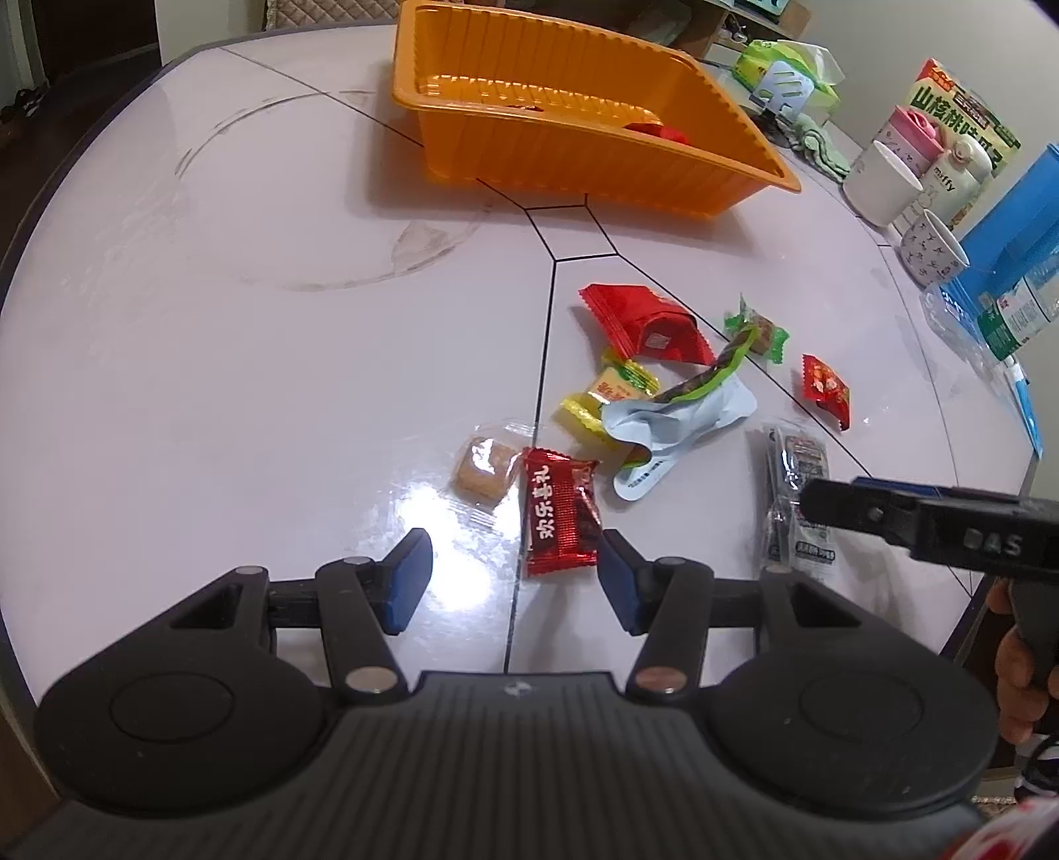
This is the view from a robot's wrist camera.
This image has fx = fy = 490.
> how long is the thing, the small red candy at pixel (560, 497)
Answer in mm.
47
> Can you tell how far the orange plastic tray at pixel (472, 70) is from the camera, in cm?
34.4
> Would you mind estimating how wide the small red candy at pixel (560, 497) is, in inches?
1.1
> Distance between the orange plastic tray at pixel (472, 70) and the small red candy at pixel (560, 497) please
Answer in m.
0.367
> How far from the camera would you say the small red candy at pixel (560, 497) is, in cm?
19.2
